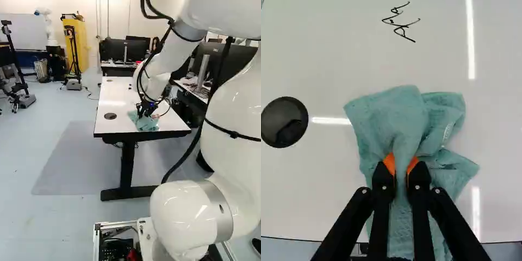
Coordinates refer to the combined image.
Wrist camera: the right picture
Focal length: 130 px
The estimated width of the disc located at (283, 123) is 9.0 cm.
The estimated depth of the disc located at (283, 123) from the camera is 22.1 cm.
